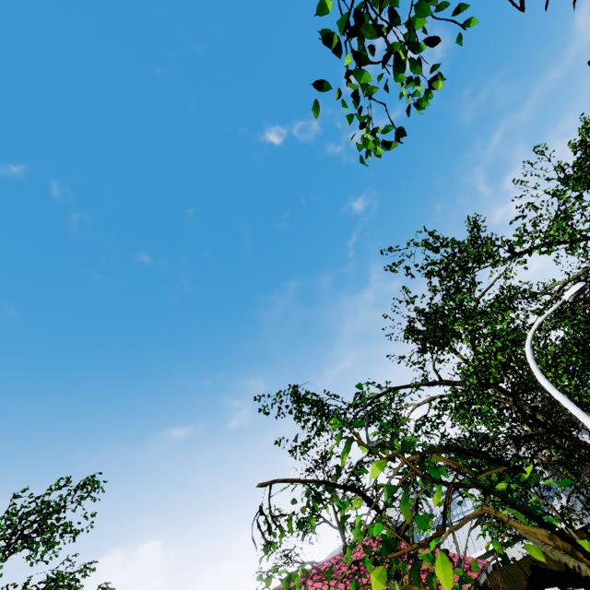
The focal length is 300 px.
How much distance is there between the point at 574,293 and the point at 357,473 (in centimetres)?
798

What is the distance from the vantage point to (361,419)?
18.0 meters

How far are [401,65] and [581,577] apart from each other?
91.0 ft

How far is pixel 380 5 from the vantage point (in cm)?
202

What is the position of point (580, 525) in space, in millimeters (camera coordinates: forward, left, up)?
(18453, -17848, -14445)

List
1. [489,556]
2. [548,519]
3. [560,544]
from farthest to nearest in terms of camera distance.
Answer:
[489,556]
[548,519]
[560,544]

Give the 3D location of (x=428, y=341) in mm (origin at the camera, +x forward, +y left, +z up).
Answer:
(14055, -6347, -2218)

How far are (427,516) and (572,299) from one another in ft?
25.3

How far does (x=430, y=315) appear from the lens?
494 inches

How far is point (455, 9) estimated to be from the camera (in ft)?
8.98

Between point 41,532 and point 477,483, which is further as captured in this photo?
point 41,532

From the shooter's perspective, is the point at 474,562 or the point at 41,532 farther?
the point at 41,532

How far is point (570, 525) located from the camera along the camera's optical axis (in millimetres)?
17188

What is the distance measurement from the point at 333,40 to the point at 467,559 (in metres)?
21.5

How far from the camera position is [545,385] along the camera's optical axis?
7.40 meters

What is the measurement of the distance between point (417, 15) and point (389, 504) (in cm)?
455

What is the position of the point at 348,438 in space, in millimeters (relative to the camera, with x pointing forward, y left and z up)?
(2066, -378, -1004)

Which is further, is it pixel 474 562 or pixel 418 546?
pixel 474 562

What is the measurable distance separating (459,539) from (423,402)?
48.7 feet

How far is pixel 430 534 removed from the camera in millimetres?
25000

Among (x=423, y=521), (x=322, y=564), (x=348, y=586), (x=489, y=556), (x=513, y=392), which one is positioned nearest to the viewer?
(x=423, y=521)

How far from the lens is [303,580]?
1338cm

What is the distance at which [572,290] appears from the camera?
7.43 metres
